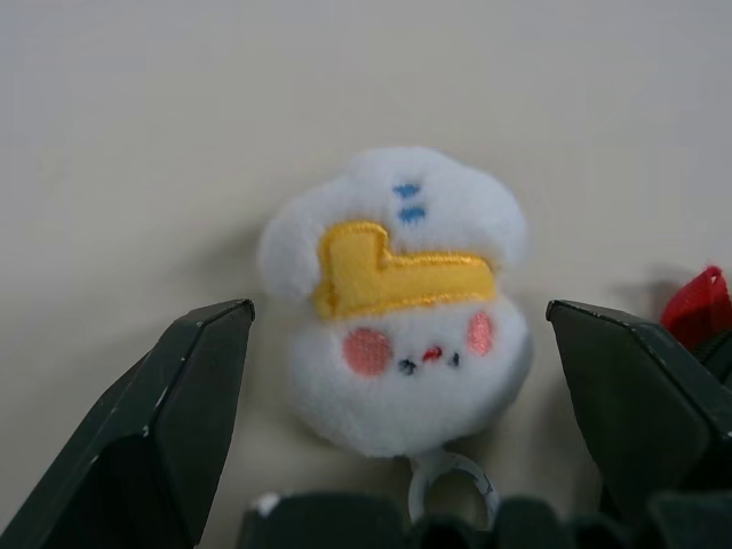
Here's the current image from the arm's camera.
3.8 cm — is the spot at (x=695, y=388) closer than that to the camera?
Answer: No
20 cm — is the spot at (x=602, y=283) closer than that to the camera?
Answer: Yes
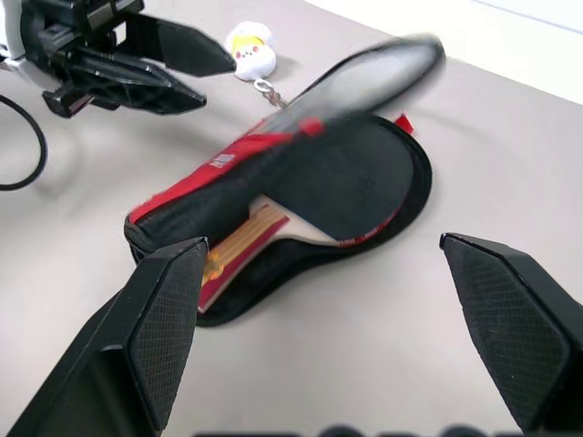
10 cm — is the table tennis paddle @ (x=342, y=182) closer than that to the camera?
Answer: No
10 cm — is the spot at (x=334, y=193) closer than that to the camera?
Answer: No
